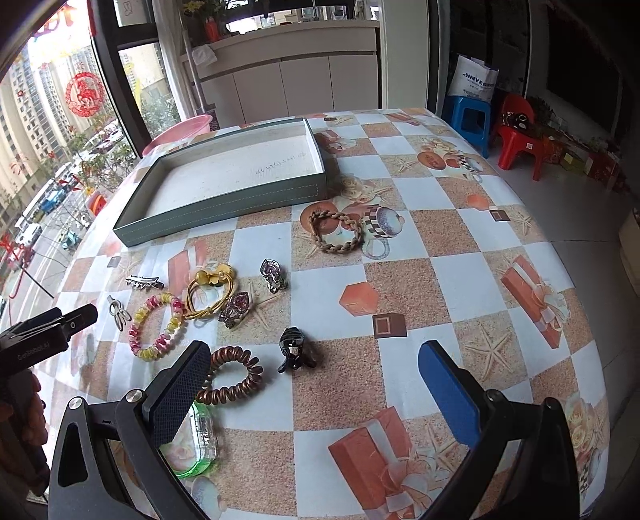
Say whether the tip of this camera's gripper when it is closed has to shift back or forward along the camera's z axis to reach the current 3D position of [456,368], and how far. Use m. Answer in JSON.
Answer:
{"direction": "back", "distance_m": 0.052}

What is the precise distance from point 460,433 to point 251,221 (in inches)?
10.39

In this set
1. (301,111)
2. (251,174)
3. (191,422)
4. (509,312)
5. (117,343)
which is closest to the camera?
(191,422)

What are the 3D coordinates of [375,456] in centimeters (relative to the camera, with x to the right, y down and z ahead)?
(4.0, 11.9, 12.3)

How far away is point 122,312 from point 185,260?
9.8cm

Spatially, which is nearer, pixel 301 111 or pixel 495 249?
pixel 495 249

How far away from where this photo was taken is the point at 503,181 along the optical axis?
26.4 cm

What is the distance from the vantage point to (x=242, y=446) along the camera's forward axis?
0.442ft

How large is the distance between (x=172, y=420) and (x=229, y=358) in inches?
3.56

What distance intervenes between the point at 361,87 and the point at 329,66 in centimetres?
24.3

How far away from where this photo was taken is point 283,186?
0.249 m

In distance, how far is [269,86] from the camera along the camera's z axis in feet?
3.801

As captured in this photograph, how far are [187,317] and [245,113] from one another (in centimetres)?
157.1

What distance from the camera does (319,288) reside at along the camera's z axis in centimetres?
20.5

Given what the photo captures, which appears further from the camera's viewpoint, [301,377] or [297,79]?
[297,79]

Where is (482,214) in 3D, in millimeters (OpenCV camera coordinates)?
(199, -69, 234)

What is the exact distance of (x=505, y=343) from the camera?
150 mm

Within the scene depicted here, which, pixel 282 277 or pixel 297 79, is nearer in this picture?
pixel 282 277

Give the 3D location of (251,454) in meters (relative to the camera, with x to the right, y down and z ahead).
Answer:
(-0.043, 0.124, 0.131)

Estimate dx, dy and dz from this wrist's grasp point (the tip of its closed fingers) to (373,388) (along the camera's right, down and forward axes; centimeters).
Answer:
(4.0, 4.3, 2.3)

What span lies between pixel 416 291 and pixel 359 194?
13.8 centimetres

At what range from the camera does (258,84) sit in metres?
1.137

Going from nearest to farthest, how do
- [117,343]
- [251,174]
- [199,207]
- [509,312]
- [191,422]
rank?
[191,422] < [509,312] < [117,343] < [199,207] < [251,174]

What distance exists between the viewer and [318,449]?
13.1cm

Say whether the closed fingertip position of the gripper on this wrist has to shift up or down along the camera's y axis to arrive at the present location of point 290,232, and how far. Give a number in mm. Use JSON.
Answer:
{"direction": "up", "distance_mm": 78}

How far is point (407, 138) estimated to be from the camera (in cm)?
35.2

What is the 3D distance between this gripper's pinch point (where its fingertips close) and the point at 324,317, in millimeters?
60
